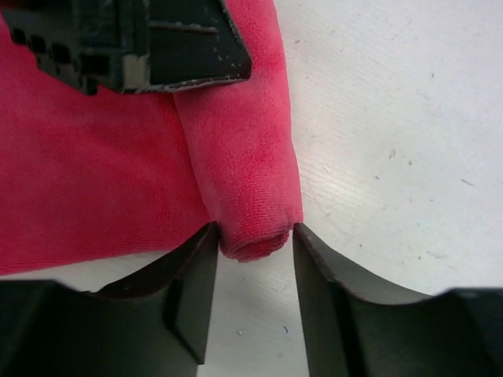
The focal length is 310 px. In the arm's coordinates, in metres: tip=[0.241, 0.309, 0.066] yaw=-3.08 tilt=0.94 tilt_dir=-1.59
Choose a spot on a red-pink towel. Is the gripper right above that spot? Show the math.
Red-pink towel: pixel (111, 174)
Spot straight below the gripper: (254, 230)
Gap right in the picture ≈ -0.078 m
Gap up in the picture ≈ 0.030 m
Picture right, in the arm's axes = (cos(yaw), sin(yaw)) = (cos(-3.08), sin(-3.08)) = (-0.998, -0.062)
Picture up, in the arm's axes = (-sin(yaw), cos(yaw)) = (0.062, -0.998)
Move = gap right × picture right + gap up × picture up = -0.078 × (-0.998, -0.062) + 0.030 × (0.062, -0.998) = (0.080, -0.025) m
New position = tip + move = (0.241, 0.309) + (0.080, -0.025) = (0.321, 0.284) m
Distance to move = √(0.080² + (-0.025)²) = 0.084 m
Lined up (within 0.02 m)? 0.084 ≥ 0.02, so no
